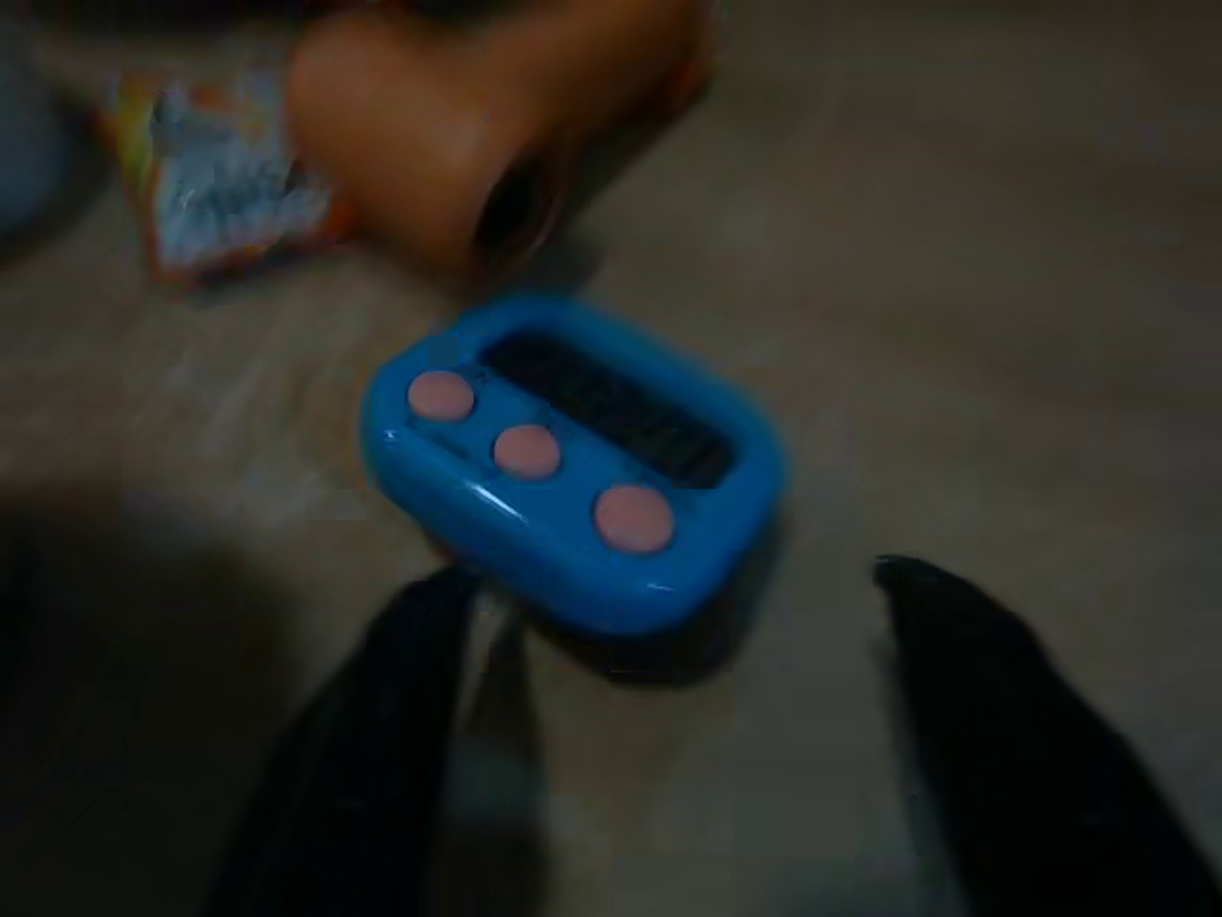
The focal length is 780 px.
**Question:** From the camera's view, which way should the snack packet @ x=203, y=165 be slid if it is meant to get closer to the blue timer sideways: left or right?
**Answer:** Right.

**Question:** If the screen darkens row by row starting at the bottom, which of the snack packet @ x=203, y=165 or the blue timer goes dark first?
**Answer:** The blue timer.

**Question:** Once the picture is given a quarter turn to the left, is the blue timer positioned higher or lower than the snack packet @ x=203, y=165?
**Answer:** Higher.

